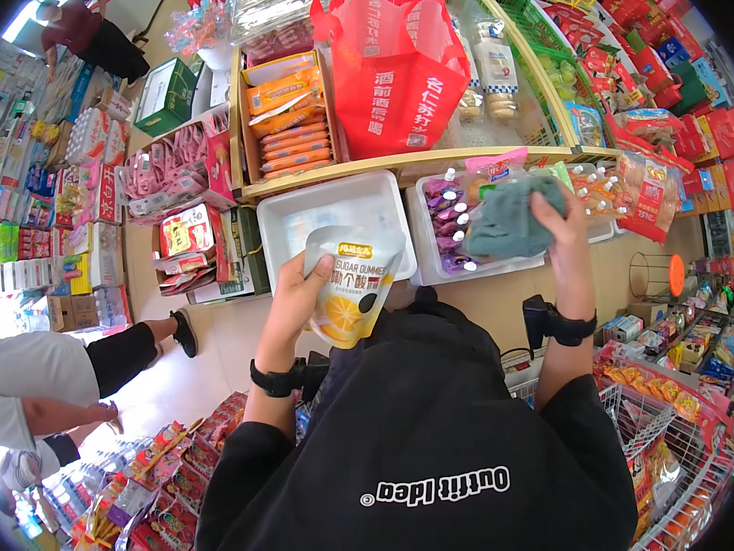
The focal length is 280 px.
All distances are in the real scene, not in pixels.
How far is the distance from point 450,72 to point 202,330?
1.491 meters

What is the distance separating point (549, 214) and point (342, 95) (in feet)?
1.446

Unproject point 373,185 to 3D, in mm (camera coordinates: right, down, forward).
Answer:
(15, -202, 611)

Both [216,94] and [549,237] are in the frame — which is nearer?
[549,237]

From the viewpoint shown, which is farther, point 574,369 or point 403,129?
point 403,129

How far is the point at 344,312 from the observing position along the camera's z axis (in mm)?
350

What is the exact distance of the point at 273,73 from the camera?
1.714 ft

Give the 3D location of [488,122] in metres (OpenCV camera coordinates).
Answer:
(0.364, -0.451, 0.690)

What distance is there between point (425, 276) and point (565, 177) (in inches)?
16.59

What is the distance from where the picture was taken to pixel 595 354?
852 mm

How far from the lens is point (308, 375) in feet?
1.126

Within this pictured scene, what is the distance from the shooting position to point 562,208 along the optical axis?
239 millimetres

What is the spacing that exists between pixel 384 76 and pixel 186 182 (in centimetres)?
39.4

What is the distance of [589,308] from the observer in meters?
0.257

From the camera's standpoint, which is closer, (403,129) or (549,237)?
(549,237)

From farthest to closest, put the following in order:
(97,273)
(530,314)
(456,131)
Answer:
(97,273) > (456,131) > (530,314)

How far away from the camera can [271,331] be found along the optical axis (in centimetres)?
30.6

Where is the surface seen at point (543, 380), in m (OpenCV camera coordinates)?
(0.250, 0.147, 0.322)

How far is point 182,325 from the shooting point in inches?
48.90

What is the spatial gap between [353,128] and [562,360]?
594 millimetres

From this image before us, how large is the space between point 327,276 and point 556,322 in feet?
0.958

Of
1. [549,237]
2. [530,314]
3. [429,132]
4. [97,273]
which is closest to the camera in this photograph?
[549,237]

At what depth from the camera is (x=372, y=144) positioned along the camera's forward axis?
0.602 m
